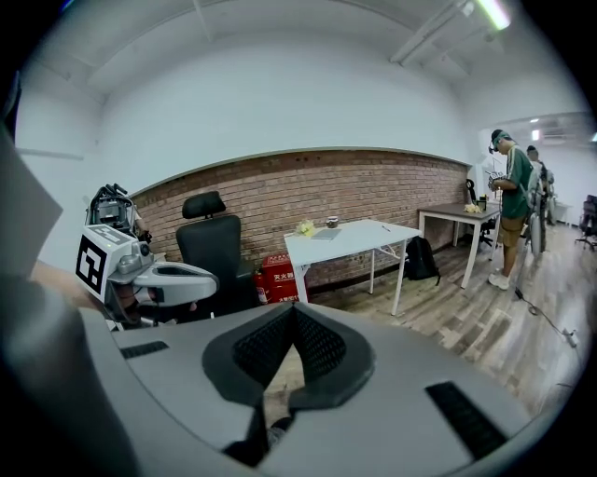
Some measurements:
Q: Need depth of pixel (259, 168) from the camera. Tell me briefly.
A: Estimated at 116.0 centimeters.
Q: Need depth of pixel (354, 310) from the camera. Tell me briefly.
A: Estimated at 115.6 centimeters.
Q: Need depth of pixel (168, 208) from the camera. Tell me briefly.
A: Estimated at 110.9 centimeters.
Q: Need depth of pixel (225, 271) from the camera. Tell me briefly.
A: Estimated at 93.4 centimeters.
